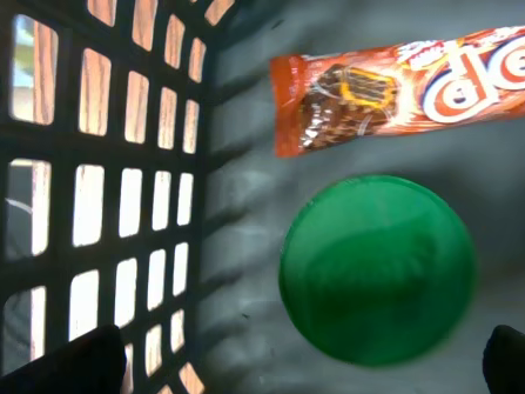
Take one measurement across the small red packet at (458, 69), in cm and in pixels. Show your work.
Physical size ≈ 4.1 cm
Edge pixels: (454, 40), (466, 123)
Size in pixels = sqrt((466 - 454)^2 + (123 - 40)^2) = 84 px
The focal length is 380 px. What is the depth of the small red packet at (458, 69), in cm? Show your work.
Depth = focal length * physical size / size in pixels = 380 * 4.1 / 84 = 18.5 cm
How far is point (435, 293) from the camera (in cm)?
12.2
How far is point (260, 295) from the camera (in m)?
0.216
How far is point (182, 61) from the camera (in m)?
0.170
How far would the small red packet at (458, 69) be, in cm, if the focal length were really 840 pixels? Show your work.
Depth = focal length * physical size / size in pixels = 840 * 4.1 / 84 = 41.0 cm
